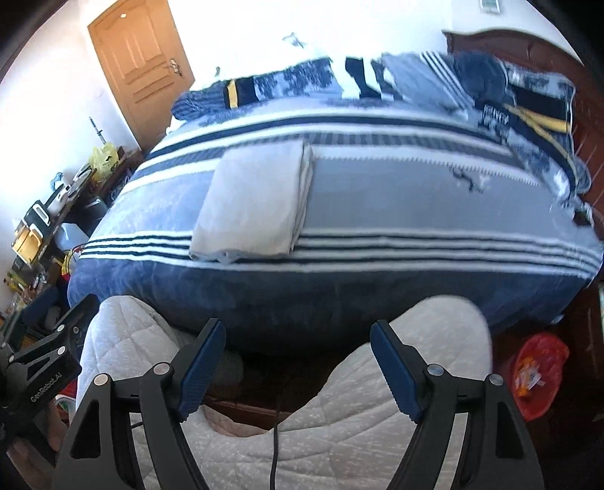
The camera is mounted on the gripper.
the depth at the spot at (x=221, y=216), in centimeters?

Estimated at 45.0 cm.

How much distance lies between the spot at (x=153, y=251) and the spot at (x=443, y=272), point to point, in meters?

Roughly 0.600 m.

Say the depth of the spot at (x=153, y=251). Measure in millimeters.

Roughly 471 mm from the viewpoint.

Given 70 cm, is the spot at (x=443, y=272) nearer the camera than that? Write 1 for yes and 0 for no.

1

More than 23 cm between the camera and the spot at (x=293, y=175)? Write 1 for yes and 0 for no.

1

